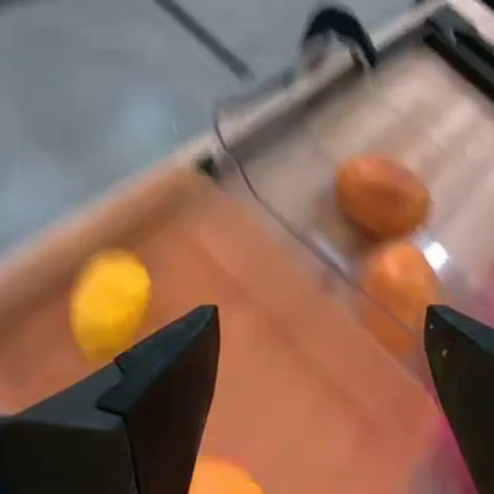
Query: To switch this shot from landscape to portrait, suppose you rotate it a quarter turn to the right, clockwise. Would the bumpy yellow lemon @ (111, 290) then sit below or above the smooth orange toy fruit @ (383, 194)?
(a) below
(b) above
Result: b
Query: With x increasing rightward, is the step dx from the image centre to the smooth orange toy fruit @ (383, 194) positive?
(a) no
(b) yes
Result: b
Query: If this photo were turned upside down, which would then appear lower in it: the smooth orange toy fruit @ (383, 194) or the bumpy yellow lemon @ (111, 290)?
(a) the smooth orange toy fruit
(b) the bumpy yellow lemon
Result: a
